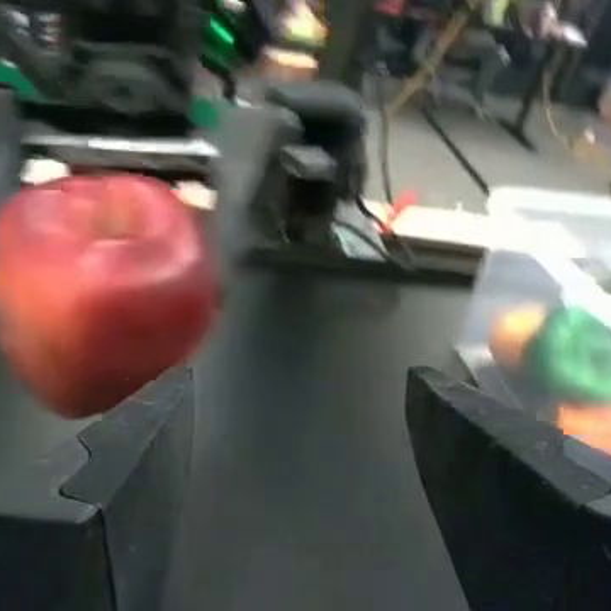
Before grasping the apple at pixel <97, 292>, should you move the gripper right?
no
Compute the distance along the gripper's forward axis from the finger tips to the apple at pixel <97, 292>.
approx. 3.4 cm
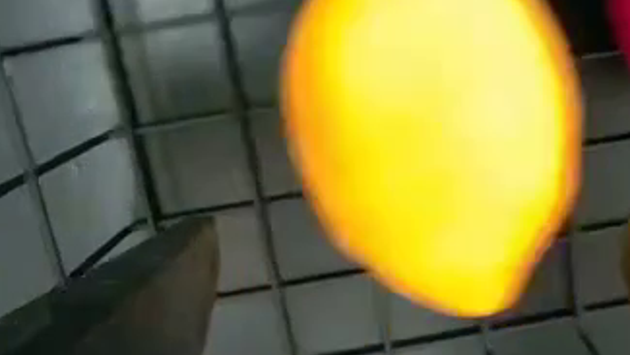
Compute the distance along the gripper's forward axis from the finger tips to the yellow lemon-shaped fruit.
approx. 2.1 cm
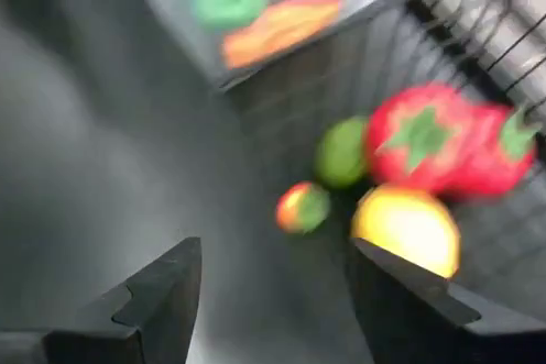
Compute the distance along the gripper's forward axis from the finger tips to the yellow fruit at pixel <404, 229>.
approx. 12.4 cm
